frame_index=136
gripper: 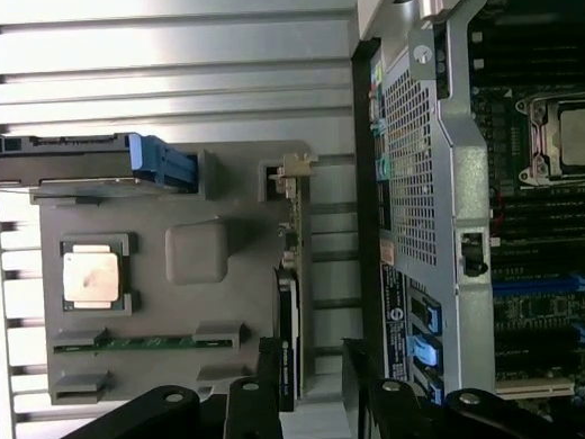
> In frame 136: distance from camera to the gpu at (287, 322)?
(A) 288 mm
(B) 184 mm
(A)
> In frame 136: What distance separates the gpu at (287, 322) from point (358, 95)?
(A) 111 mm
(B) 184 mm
(B)
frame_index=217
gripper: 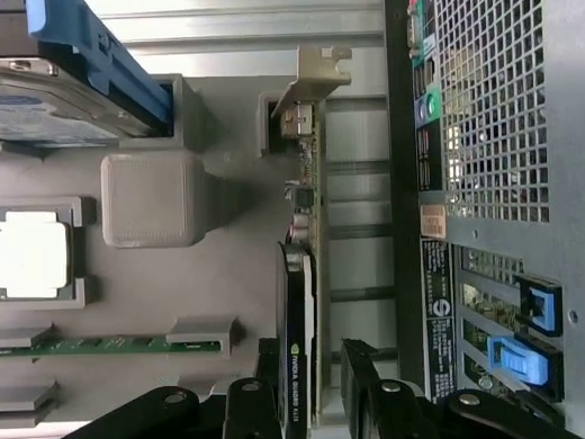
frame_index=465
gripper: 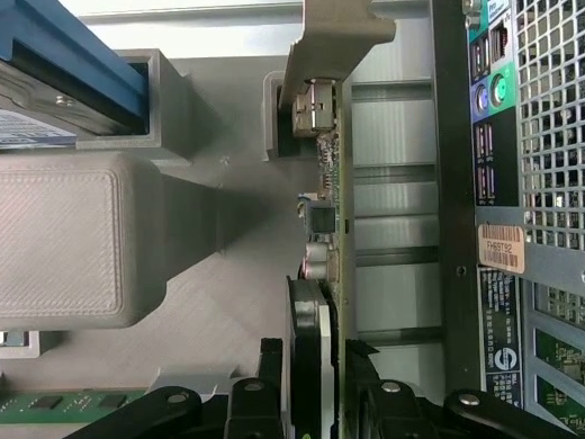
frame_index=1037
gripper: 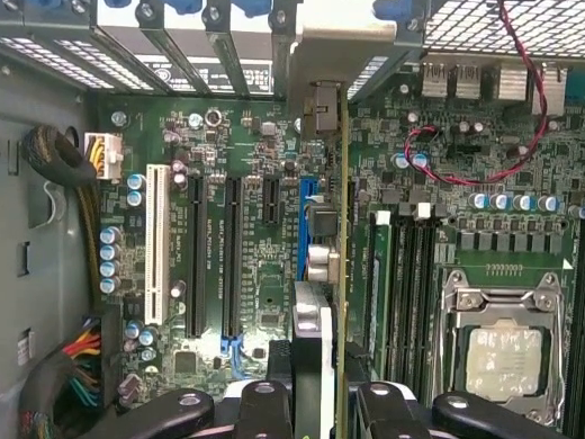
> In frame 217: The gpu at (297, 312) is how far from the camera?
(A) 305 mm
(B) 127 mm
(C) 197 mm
(C)
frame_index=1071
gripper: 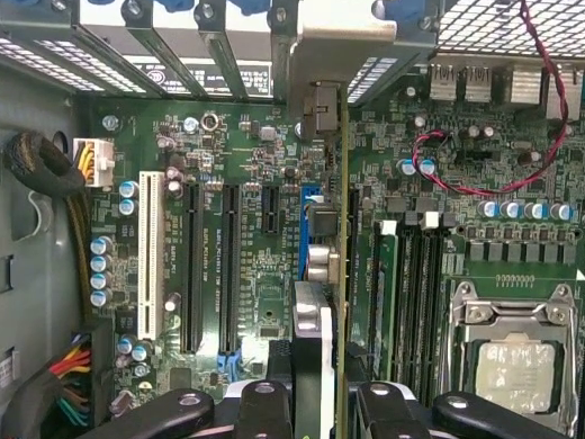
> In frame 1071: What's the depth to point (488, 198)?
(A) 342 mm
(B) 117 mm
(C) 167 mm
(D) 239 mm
(D)
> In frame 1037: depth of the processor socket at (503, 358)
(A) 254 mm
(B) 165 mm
(A)
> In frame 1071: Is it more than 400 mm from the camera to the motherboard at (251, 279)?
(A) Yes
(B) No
(B)
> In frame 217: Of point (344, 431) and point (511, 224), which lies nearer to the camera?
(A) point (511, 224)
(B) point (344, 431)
(A)
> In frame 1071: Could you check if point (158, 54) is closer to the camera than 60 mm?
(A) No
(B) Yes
(A)
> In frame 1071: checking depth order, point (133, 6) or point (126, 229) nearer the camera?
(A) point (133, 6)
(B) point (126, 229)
(A)
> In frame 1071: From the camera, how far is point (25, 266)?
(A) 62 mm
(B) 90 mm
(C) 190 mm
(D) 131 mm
(C)
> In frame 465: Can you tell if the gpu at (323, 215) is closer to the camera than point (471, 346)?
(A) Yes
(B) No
(A)
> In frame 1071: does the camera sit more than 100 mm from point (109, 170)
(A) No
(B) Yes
(B)
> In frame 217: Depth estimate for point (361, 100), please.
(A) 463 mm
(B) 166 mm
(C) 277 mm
(C)
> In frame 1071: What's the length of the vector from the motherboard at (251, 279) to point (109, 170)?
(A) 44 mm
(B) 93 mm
(B)
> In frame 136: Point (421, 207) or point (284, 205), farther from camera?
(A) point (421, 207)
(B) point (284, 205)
(B)
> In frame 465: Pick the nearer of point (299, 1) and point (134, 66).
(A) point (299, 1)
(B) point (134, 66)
(B)
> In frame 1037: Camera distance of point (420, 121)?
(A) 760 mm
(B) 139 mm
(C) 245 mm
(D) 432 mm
(C)
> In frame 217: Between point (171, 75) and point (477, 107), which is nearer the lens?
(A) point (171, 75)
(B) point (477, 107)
(B)
